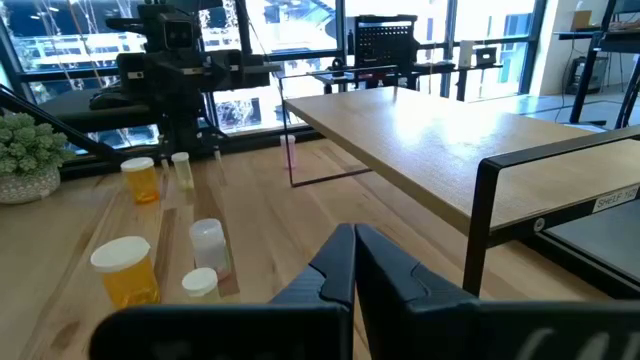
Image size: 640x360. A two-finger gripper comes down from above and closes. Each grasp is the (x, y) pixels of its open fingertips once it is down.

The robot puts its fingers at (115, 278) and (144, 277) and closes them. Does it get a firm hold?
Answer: No

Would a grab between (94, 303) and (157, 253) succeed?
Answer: Yes

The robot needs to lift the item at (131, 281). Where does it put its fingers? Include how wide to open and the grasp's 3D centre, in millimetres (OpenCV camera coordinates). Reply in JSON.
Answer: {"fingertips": [[88, 294], [167, 261]], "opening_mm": 68, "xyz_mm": [-185, 90, 301]}

